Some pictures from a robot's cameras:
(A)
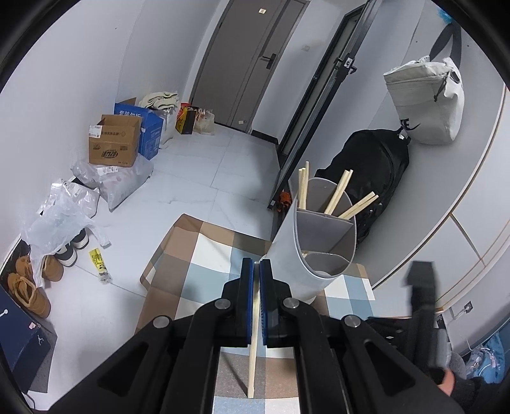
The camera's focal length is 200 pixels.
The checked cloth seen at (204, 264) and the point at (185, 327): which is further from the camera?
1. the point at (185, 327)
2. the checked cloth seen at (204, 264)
2
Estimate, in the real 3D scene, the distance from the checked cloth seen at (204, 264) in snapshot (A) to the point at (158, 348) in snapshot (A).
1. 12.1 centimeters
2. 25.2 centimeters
2
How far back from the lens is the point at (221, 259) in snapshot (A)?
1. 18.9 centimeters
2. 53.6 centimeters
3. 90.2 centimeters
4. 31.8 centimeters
4
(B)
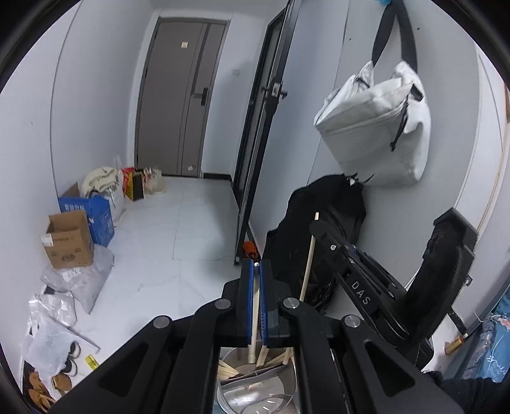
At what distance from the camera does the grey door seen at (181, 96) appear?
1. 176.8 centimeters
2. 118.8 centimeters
1
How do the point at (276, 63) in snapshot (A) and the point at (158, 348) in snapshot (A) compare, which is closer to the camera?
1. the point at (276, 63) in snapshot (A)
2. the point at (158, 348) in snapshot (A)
2
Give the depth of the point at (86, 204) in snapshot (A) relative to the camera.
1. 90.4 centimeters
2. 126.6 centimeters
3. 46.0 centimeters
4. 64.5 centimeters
4
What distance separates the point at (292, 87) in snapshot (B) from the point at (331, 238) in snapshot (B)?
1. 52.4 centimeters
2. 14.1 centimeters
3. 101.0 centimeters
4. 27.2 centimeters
3
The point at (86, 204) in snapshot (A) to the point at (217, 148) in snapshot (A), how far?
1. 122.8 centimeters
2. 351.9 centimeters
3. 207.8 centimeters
1
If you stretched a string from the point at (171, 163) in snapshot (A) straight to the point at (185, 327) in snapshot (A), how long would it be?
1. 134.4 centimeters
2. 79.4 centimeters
1
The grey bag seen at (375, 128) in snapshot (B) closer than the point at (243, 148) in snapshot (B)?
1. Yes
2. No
1
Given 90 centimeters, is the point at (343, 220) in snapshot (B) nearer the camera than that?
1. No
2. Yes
2
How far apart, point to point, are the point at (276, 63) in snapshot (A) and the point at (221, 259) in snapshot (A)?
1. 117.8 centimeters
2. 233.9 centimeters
2
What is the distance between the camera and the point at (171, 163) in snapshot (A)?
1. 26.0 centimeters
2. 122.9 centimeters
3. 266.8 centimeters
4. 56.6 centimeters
2
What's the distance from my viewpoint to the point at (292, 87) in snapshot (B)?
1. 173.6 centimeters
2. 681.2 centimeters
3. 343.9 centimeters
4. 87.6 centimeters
4
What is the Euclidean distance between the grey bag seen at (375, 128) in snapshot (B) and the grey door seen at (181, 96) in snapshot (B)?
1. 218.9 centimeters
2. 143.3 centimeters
1
